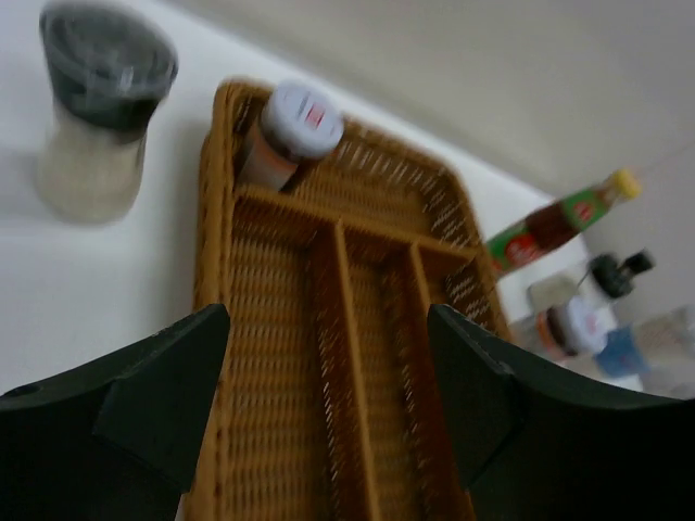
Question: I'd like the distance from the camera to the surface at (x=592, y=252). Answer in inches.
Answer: roughly 32.3 inches

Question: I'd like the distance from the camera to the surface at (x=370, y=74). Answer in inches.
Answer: roughly 22.9 inches

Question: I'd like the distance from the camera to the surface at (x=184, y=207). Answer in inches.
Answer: roughly 13.6 inches

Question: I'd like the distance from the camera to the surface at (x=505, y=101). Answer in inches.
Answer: roughly 24.6 inches

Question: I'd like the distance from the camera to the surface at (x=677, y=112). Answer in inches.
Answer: roughly 25.4 inches

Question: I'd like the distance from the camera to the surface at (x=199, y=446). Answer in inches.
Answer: roughly 4.8 inches

